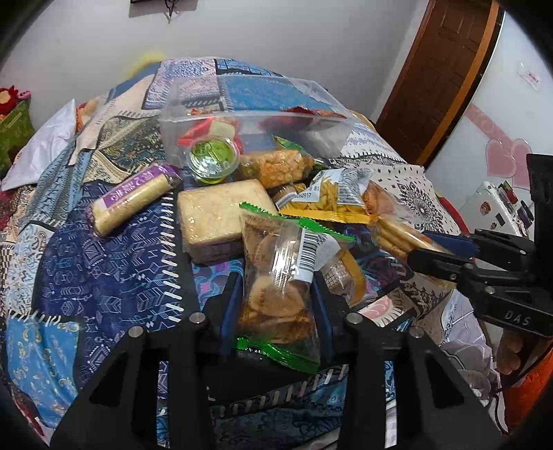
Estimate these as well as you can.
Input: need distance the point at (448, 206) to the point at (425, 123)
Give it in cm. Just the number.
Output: 170
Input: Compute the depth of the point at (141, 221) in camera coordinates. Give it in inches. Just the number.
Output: 7
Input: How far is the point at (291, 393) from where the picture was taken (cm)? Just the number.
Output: 11
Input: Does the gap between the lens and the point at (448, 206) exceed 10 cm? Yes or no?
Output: Yes
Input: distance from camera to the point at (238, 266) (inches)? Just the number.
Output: 7
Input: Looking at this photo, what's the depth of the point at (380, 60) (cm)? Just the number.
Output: 136
